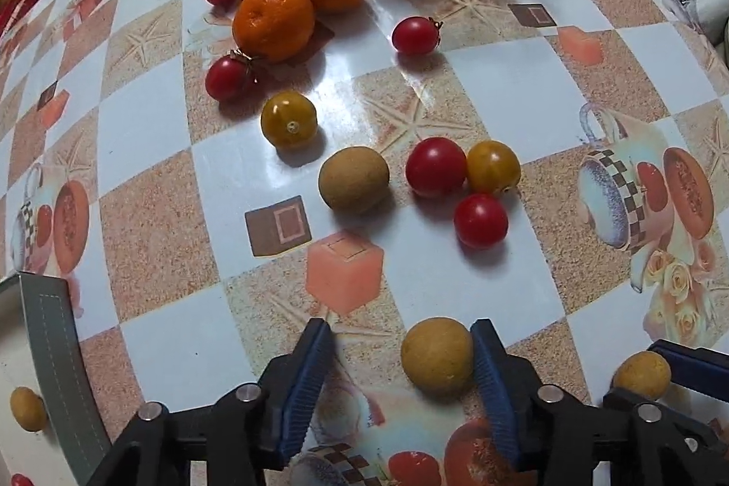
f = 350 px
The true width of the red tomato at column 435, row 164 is 2.2 centimetres.
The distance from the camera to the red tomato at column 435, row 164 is 11.9 centimetres.
